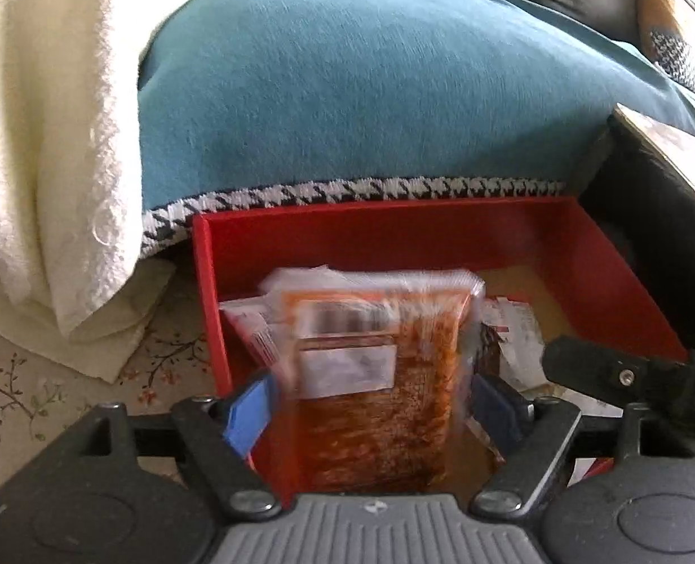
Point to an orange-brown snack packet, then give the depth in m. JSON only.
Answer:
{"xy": [383, 367], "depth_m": 0.133}

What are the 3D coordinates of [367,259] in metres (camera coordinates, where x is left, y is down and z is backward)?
(-0.012, -0.014, -0.260)

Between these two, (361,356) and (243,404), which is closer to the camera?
(243,404)

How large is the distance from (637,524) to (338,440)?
0.100m

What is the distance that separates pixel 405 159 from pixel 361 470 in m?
0.170

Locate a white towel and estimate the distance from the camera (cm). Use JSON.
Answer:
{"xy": [34, 113], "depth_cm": 12.8}

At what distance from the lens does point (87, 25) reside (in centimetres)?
10.8

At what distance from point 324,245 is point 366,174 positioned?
4.7cm

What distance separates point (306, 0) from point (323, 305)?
18.6 cm

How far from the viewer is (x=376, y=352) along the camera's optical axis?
0.436ft

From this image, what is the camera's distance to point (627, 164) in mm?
282

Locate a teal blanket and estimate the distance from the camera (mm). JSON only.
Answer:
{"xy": [371, 75], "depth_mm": 200}

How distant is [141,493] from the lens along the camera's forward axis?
59mm

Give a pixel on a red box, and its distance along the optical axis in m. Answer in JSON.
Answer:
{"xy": [388, 232], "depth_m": 0.250}

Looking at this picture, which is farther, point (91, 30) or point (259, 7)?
point (259, 7)

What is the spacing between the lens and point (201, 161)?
186mm

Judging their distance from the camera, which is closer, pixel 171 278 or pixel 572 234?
pixel 171 278

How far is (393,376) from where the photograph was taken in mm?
133

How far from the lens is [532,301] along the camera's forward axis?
301mm

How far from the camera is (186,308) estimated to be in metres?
0.238

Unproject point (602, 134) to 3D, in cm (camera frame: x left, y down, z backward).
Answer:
(-21.2, -12.5, -29.0)
